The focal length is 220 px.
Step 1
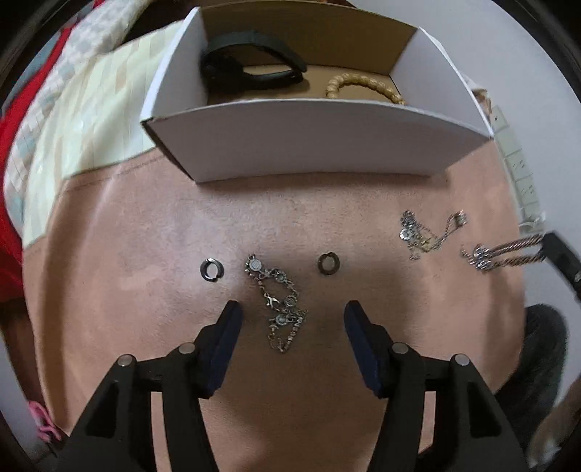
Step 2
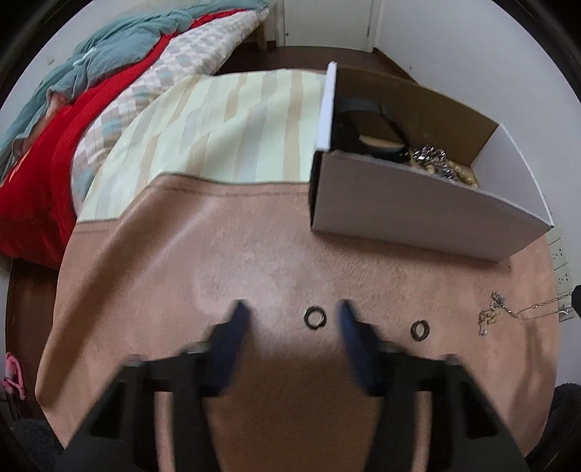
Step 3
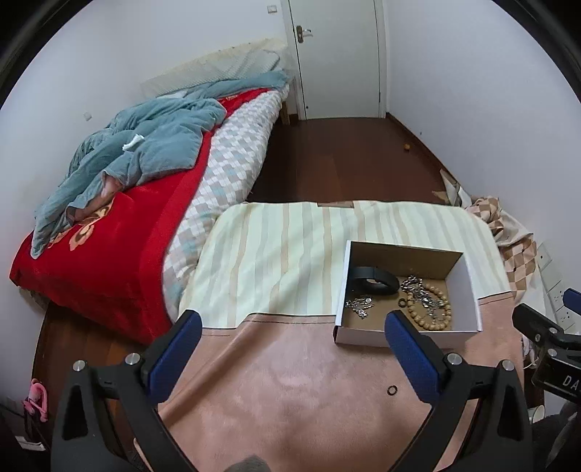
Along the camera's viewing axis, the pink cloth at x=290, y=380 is 9.5 inches out.
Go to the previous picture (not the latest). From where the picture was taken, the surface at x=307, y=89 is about 8.2 inches away.
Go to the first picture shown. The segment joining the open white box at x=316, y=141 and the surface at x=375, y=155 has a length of 1.5 inches.
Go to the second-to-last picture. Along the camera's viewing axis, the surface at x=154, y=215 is 5.2 inches out.
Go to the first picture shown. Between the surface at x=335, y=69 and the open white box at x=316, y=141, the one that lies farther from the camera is the surface at x=335, y=69.
